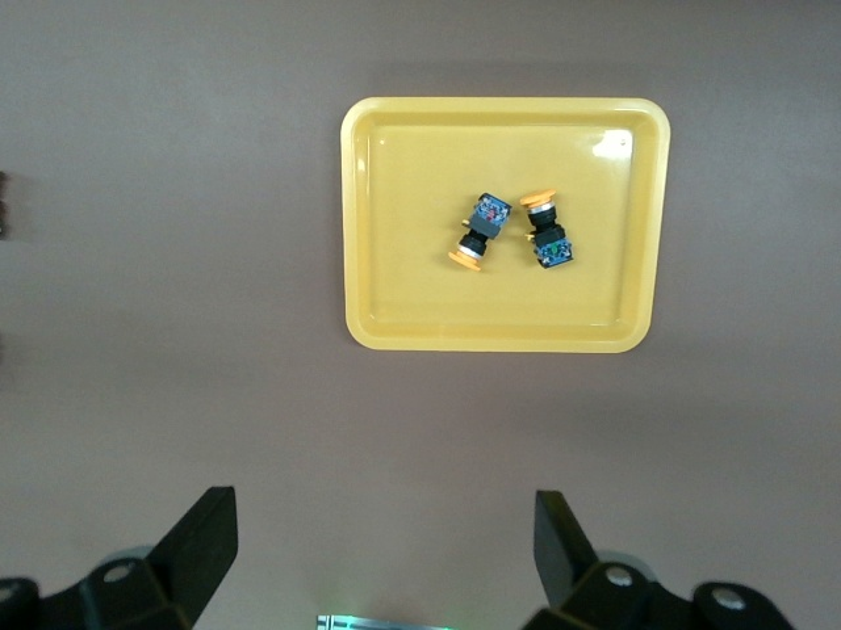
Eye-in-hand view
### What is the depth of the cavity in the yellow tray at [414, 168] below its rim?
Approx. 2.5 centimeters

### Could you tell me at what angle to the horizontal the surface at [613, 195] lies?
Approx. 1 deg

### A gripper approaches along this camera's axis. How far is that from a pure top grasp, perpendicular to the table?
Approx. 13 deg

